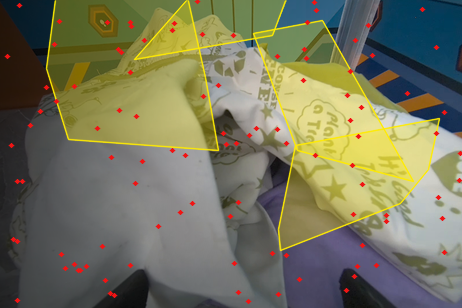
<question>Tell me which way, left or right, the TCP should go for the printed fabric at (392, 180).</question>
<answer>Right</answer>
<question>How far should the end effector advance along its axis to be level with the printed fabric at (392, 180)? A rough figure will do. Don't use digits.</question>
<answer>Four centimetres</answer>
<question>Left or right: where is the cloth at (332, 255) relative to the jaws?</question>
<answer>Right</answer>
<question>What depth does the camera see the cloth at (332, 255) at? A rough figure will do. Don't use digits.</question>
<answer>Eleven centimetres</answer>
